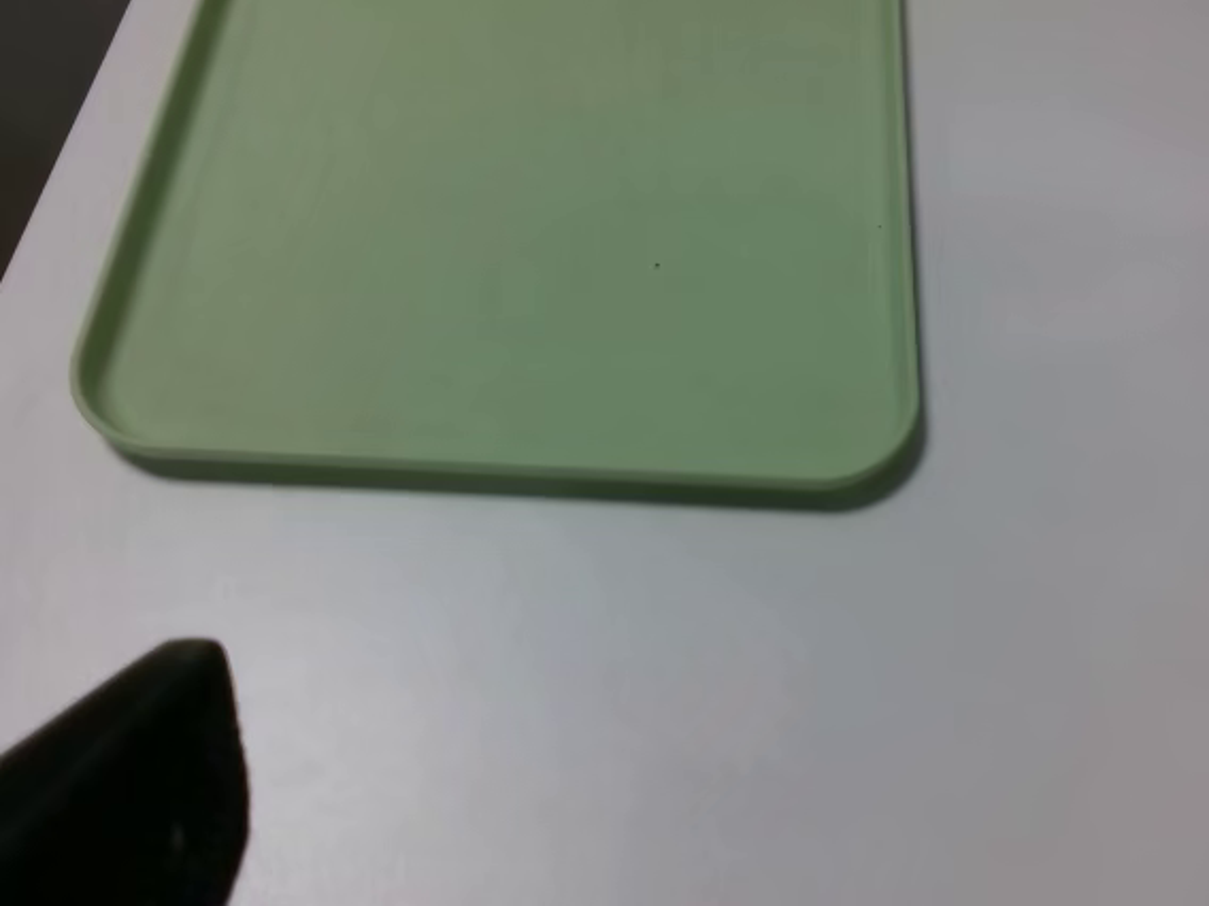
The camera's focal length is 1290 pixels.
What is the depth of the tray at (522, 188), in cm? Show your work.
True span ≈ 26.8 cm
Opposite edges: (133, 192), (905, 192)
Apparent span = 905 - 133 = 772 px
Depth = focal length * true span / apparent span = 1290 * 26.8 / 772 = 44.8 cm
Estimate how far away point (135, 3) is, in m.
0.510
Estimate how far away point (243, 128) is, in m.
0.474
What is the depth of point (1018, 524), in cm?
39.4
